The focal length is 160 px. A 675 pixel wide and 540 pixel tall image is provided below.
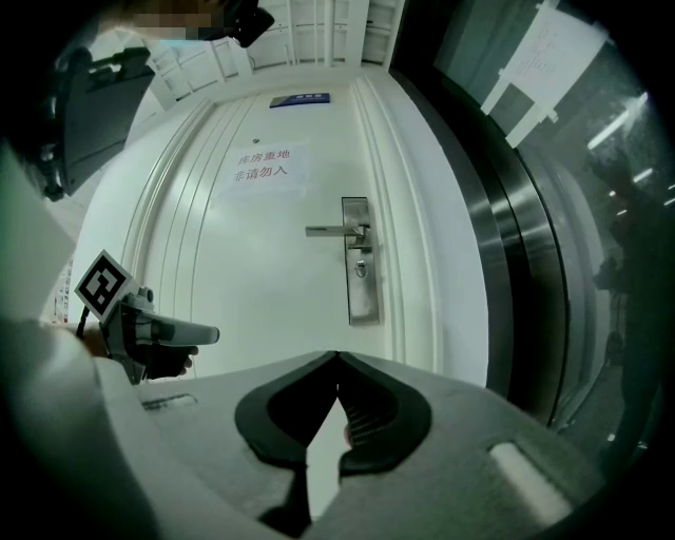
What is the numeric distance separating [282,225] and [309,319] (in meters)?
0.248

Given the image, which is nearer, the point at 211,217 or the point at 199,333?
the point at 199,333

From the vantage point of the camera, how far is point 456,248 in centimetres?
35.9

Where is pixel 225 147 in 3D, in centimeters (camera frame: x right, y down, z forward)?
(-44.4, -47.9, 45.1)

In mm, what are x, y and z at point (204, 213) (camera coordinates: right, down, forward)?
(-419, -174, 394)

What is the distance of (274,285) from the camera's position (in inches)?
14.45

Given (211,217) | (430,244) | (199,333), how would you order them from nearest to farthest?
(199,333) < (430,244) < (211,217)

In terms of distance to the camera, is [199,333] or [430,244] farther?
[430,244]

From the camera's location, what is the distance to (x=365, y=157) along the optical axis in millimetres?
442

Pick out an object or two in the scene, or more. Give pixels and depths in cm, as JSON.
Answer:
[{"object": "lock plate", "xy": [361, 258], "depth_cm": 37.4}]

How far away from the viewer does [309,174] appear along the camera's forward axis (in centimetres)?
42.6

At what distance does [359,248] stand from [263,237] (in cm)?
24.8

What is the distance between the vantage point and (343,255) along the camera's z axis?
386mm

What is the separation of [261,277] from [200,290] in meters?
0.188

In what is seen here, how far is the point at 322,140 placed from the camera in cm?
45.6

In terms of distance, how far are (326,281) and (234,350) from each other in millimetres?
290

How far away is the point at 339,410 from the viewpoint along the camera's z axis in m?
0.301

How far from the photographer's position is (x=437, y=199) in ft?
1.270
